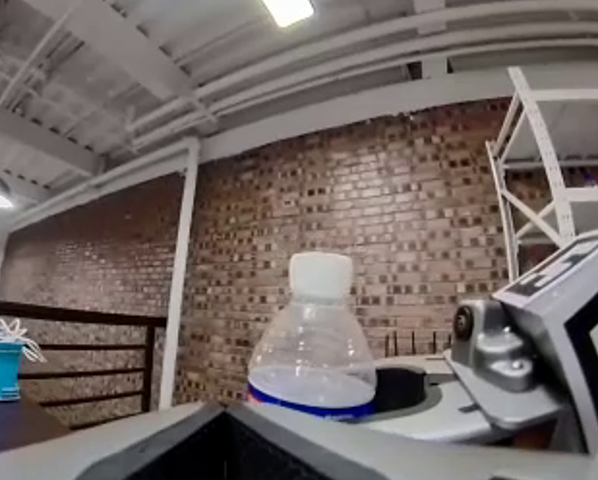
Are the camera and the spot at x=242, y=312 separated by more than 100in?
No

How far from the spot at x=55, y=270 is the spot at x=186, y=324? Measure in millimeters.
2242mm

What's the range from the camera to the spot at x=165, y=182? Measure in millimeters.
2463mm

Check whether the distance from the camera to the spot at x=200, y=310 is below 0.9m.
No

